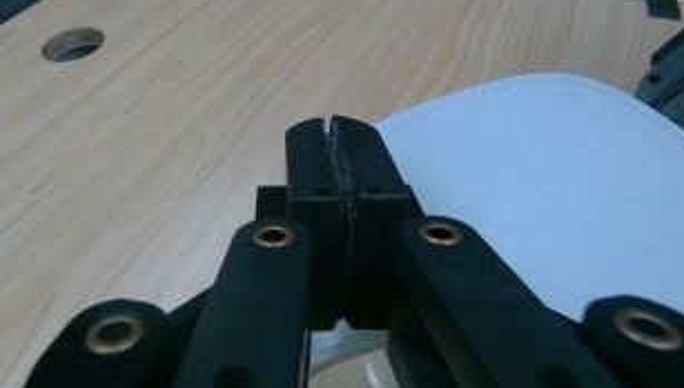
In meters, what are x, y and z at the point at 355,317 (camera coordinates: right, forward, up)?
(0.002, 0.090, -0.022)

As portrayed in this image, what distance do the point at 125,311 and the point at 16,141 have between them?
290mm

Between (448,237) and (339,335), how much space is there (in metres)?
0.032

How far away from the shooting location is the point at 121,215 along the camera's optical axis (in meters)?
0.251

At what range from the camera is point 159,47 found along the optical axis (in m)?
0.354

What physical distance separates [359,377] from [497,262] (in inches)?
5.75

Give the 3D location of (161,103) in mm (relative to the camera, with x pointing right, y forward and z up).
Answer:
(-121, 312, 60)

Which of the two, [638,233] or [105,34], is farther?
[105,34]

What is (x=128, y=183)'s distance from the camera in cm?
26.6

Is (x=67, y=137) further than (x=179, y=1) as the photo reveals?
No

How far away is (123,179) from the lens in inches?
10.56

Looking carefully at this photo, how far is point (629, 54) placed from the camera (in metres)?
0.353

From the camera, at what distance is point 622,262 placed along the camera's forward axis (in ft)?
0.322

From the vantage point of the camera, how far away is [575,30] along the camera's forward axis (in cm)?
37.2

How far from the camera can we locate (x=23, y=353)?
0.202 metres

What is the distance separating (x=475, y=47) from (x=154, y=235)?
0.844 feet

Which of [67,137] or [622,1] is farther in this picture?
[622,1]

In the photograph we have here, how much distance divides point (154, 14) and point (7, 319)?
273 millimetres

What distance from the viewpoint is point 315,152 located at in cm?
9.9

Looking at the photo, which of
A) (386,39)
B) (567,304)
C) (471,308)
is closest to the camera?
(471,308)

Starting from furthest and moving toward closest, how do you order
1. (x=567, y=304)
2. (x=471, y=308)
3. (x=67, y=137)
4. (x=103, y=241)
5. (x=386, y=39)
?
(x=386, y=39) → (x=67, y=137) → (x=103, y=241) → (x=567, y=304) → (x=471, y=308)

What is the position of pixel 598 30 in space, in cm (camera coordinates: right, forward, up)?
(19.0, 37.3, 12.3)

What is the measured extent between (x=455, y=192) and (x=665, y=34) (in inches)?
13.92
